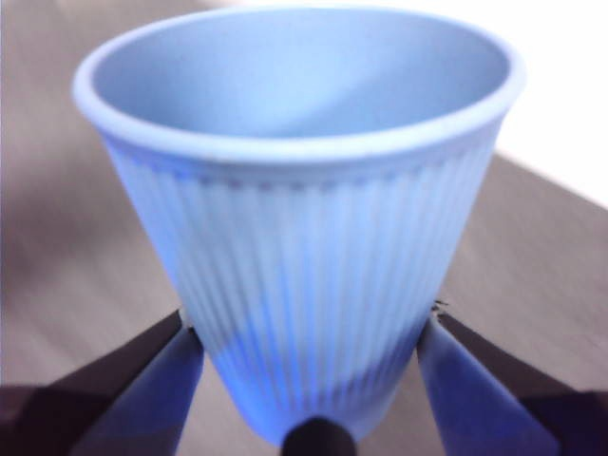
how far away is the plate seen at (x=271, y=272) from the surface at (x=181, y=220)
Not in view
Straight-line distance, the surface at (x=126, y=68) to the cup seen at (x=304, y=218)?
About 0.053 m
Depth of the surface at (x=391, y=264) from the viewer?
About 0.069 m
